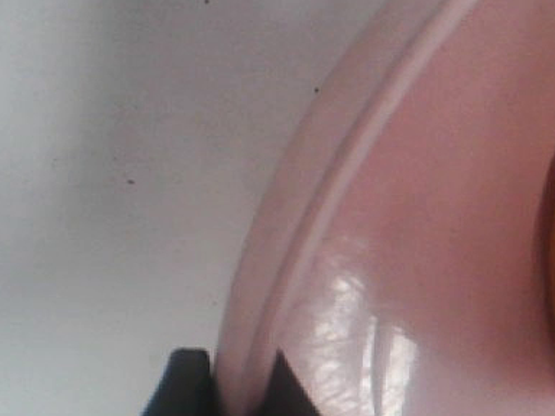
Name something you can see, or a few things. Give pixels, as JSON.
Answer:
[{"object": "pink plate", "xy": [435, 182]}]

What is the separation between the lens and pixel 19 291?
0.522ft

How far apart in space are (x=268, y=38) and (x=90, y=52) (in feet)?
0.140

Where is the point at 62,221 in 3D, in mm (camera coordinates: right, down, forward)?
(-48, 3, 160)

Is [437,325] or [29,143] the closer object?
[437,325]

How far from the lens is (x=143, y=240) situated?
0.557ft

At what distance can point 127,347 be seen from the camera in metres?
0.175

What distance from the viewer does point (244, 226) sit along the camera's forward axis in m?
0.181

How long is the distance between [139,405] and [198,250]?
43mm

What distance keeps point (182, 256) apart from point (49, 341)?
0.122 feet

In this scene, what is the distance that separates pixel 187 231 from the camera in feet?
0.573

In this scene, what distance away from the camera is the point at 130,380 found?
0.583 ft

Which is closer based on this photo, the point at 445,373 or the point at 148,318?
the point at 445,373

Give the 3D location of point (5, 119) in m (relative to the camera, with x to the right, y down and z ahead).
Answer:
(-0.057, -0.019, 0.149)

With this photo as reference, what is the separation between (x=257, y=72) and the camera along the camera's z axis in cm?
17.3

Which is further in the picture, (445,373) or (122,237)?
(122,237)

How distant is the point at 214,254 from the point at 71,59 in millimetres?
59

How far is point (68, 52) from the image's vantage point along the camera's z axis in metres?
0.151
